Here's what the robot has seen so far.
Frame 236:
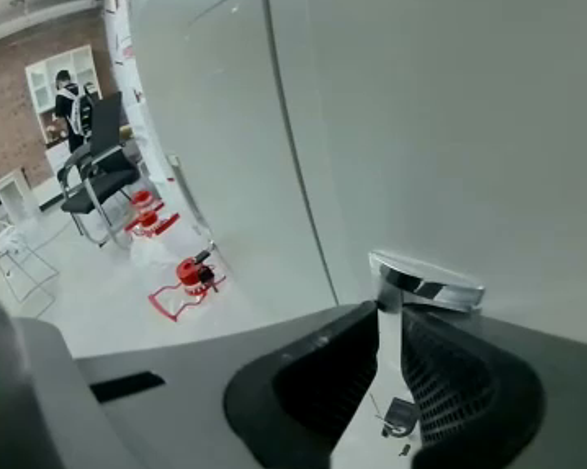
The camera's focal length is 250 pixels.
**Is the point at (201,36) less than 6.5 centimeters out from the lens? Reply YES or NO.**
NO

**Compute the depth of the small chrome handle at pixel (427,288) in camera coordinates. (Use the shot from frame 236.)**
10.1 centimeters, roughly.

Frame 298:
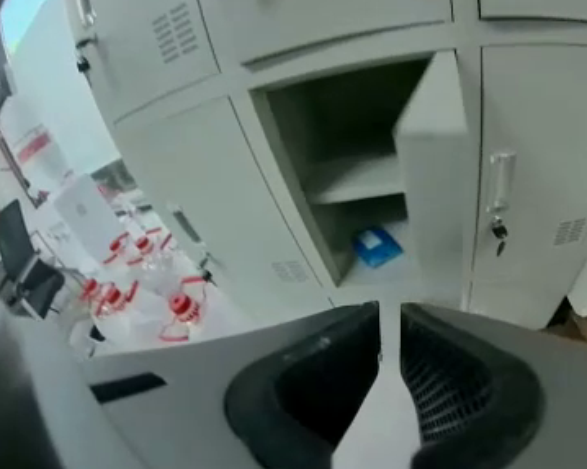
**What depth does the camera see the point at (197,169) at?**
Roughly 43.2 centimeters.

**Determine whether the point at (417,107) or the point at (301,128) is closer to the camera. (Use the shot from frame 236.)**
The point at (417,107) is in front.

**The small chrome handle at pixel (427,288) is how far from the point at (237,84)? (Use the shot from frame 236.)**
Looks like 14.8 centimeters.

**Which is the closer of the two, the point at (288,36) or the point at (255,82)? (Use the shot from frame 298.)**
The point at (288,36) is closer.

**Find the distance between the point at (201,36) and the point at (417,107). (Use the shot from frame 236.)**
15.3 centimeters

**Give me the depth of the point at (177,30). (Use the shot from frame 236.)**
Close to 16.4 centimeters.

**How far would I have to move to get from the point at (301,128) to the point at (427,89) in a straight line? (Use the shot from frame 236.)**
Around 6.3 centimeters, point to point.

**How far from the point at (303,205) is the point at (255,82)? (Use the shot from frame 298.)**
The distance is about 22.3 centimeters.

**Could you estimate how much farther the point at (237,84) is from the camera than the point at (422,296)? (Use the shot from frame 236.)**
Just about 2.8 centimeters.

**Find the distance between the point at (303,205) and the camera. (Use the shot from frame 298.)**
Estimated at 45.2 centimeters.

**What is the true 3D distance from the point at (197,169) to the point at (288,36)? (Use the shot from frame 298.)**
It comes to 26.9 centimeters.

